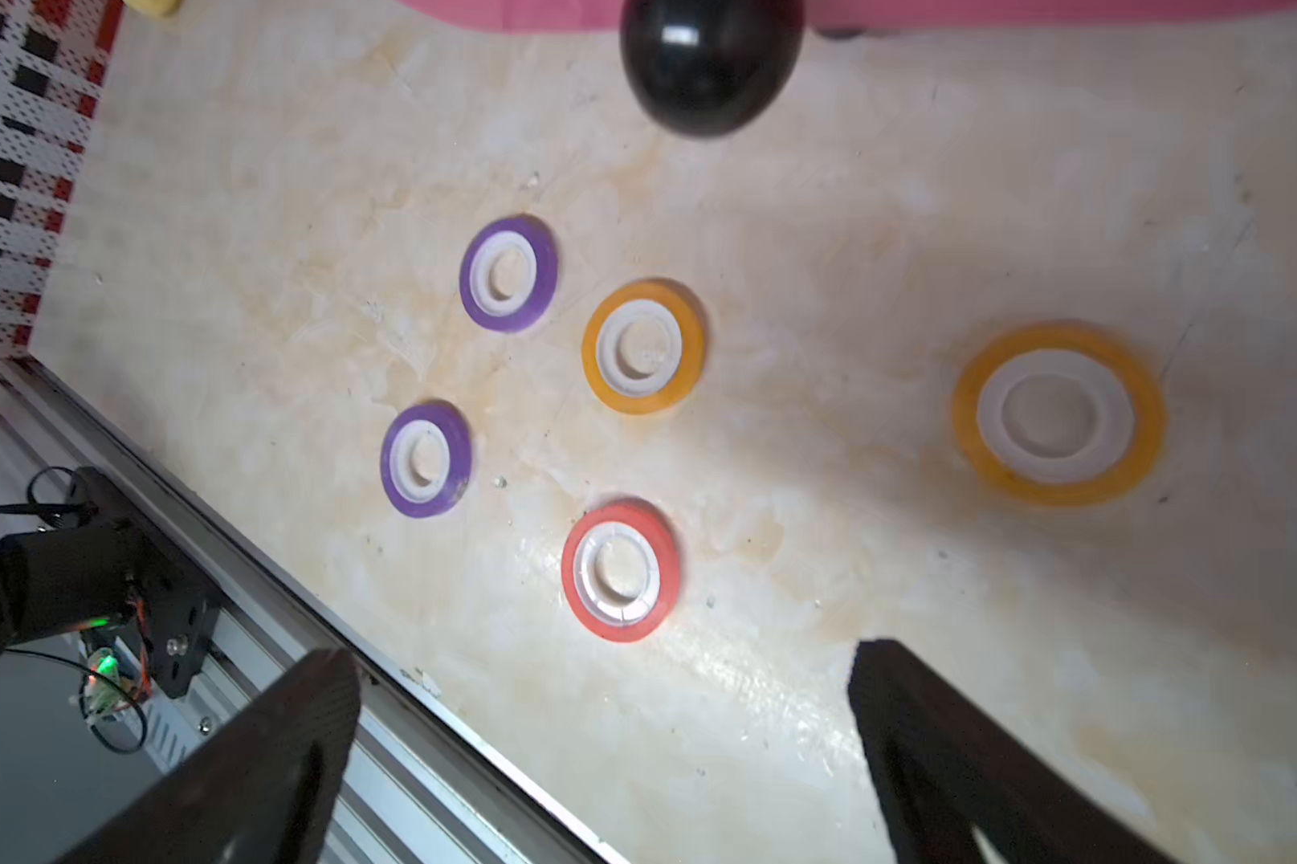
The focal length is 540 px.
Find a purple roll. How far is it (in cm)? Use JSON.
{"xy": [520, 232], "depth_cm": 28.2}
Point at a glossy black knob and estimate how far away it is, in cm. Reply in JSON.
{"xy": [712, 21], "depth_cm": 9.0}
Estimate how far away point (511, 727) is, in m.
0.26
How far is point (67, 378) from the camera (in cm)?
48.7
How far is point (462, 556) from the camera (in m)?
0.28
